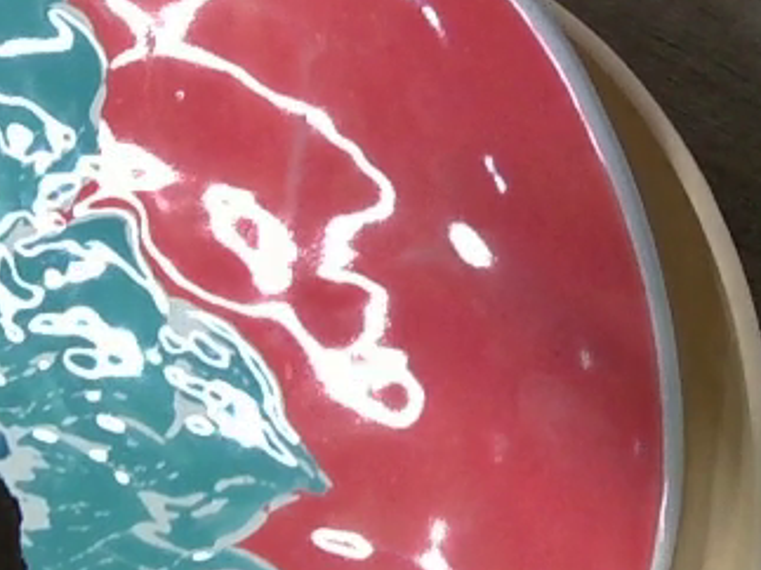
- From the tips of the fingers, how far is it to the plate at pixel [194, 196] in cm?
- 9.9 centimeters
